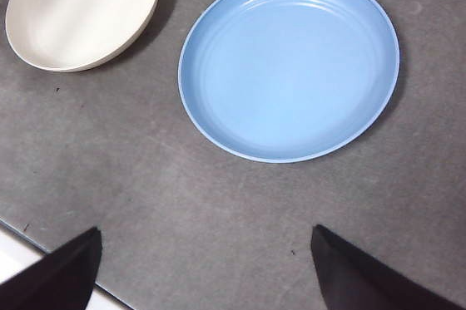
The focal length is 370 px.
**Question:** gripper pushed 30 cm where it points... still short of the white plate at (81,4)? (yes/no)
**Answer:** yes

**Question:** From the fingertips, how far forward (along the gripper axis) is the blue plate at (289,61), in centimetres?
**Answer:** 27.1 cm

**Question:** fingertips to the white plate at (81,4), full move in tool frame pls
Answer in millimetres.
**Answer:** 153 mm to the left, 70 mm up, 392 mm forward

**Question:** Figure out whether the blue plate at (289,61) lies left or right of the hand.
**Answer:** right

